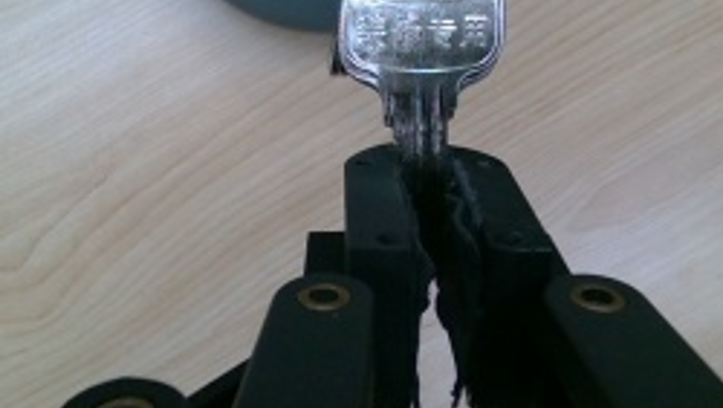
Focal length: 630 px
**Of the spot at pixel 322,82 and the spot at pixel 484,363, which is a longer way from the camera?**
It's the spot at pixel 322,82.

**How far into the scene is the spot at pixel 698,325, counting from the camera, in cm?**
The spot at pixel 698,325 sits about 32.3 centimeters away.

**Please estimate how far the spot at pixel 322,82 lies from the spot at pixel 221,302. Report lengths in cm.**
That's roughly 11.2 centimeters.

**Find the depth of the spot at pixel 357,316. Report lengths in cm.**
Somewhere near 7.1 centimeters.

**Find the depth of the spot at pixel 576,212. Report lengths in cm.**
The camera is 30.3 centimeters from the spot at pixel 576,212.

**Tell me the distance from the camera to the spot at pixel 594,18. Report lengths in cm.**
The spot at pixel 594,18 sits about 28.5 centimeters away.

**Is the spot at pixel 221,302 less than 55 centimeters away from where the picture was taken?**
Yes.

